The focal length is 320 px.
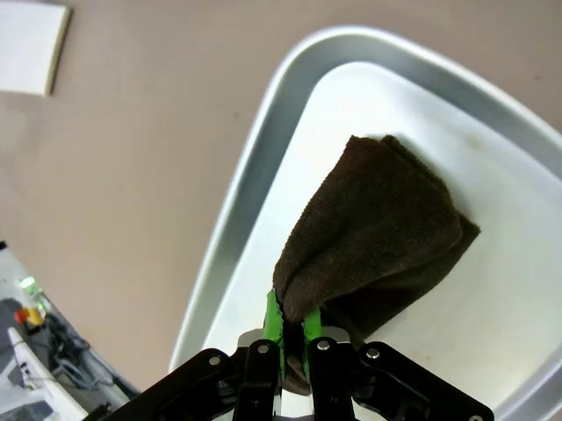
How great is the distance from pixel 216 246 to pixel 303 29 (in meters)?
0.15

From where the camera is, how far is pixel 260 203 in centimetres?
21.2

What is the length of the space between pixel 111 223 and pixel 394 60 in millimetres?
282

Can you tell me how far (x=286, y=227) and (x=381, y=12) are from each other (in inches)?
5.96

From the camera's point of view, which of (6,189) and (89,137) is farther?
(6,189)

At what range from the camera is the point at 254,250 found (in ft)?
0.74

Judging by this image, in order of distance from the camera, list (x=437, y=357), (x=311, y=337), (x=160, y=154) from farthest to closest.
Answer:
1. (x=160, y=154)
2. (x=437, y=357)
3. (x=311, y=337)

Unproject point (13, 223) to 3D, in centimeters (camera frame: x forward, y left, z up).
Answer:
(40.7, 45.3, -1.0)

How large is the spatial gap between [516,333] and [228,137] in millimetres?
247

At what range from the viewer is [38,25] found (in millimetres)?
230

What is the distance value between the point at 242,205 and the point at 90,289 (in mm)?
269

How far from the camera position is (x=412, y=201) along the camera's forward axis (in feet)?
0.46

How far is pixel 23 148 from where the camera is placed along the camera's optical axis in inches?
13.35

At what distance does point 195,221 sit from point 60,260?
10.23 inches

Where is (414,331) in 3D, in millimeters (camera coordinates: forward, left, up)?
(199, -92, -79)

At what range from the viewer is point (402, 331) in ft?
0.67

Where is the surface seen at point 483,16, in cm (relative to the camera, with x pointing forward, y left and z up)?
(13.4, -11.9, 11.8)

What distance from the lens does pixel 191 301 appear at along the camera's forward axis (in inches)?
9.00

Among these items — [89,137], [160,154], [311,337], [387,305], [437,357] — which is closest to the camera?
[311,337]

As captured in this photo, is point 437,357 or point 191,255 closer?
point 437,357

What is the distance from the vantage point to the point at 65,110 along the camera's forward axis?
0.922ft

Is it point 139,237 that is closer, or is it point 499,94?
point 499,94

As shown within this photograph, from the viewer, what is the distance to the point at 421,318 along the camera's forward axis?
195 mm
